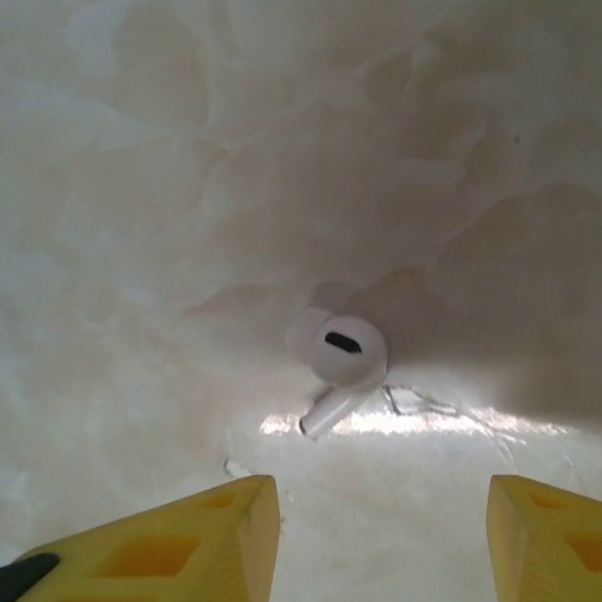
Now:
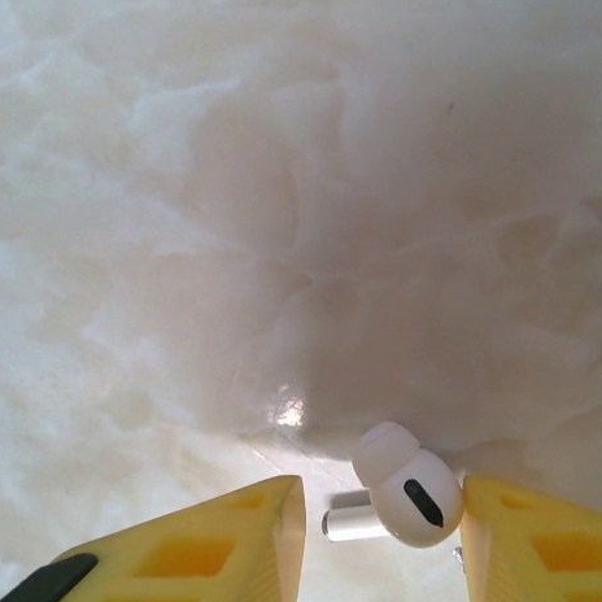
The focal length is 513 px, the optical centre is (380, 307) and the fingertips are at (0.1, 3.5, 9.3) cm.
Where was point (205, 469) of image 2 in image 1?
[166, 347]
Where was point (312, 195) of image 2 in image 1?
[214, 74]
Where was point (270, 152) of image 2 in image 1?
[178, 43]
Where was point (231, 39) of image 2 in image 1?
out of view
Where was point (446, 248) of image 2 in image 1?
[326, 99]
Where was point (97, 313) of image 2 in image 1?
[62, 215]
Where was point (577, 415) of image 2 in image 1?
[460, 235]
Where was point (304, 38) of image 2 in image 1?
out of view
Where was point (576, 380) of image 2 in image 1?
[452, 201]
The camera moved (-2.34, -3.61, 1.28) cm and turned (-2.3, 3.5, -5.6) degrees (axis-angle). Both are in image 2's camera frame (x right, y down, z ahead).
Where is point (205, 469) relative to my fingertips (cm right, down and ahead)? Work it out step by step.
Same point in image 1: (166, 347)
Lens distortion: small
Without the rotation = (166, 347) rotated by (2.3, -3.5, 5.6) degrees = (127, 304)
Disparity in y = 304 - 469 = -165 px
Pixels from centre = 304 - 307 = -3 px
Depth = (focal length · move down - pixels from centre · move ahead) / disparity = (513 · (-3.61) - (-3) · 1.28) / (-165) = (-1851.93 - (-3.84)) / (-165) = -1848.09 / (-165) = 11.2 cm
Right of the camera = (x - centre x) · depth / focal length = (205 - 380) · 11.2 / 513 = -3.8 cm
Down from the camera = (y - centre y) · depth / focal length = (469 - 307) · 11.2 / 513 = 3.5 cm
From the fingertips = (right, down, depth) - fingertips = (-3.8, 3.5, 11.2) - (0.1, 3.5, 9.3) = (-3.9, 0.0, 1.9) cm
If I closed now, would that point be between the fingertips? no
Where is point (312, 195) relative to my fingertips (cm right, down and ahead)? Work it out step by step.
Same point in image 1: (214, 74)
Lens distortion: small
Without the rotation = (214, 74) rotated by (2.3, -3.5, 5.6) degrees = (201, 26)
Disparity in y = 26 - 195 = -169 px
Pixels from centre = 26 - 307 = -281 px
Depth = (focal length · move down - pixels from centre · move ahead) / disparity = (513 · (-3.61) - (-281) · 1.28) / (-169) = (-1851.93 - (-359.68)) / (-169) = -1492.25 / (-169) = 8.8 cm
Right of the camera = (x - centre x) · depth / focal length = (312 - 380) · 8.8 / 513 = -1.2 cm
Down from the camera = (y - centre y) · depth / focal length = (195 - 307) · 8.8 / 513 = -1.9 cm
From the fingertips = (right, down, depth) - fingertips = (-1.2, -1.9, 8.8) - (0.1, 3.5, 9.3) = (-1.3, -5.4, -0.5) cm
If I closed now, would that point be between the fingertips? no
